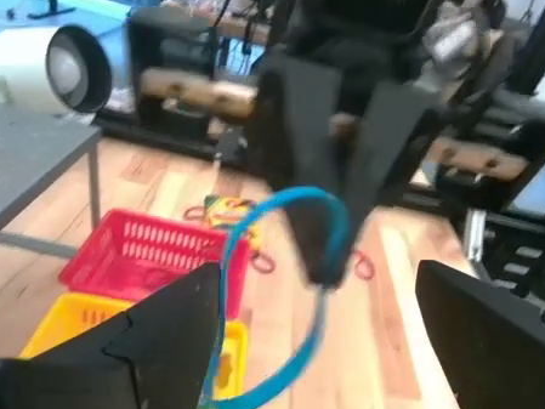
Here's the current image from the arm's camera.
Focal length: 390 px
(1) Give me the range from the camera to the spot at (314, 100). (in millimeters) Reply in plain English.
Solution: About 140 mm from the camera.
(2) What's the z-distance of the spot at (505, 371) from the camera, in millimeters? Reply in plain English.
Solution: About 69 mm.
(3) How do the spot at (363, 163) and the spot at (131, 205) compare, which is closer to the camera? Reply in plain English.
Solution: The spot at (363, 163) is nearer the lens.
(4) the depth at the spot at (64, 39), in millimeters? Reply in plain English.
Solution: Approximately 495 mm.
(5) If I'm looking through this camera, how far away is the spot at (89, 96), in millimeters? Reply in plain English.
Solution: Its depth is about 549 mm.
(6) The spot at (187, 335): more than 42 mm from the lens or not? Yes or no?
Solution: Yes
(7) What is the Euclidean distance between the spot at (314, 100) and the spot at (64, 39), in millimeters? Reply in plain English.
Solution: Roughly 476 mm.
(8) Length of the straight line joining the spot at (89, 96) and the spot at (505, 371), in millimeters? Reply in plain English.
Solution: Around 590 mm, point to point.
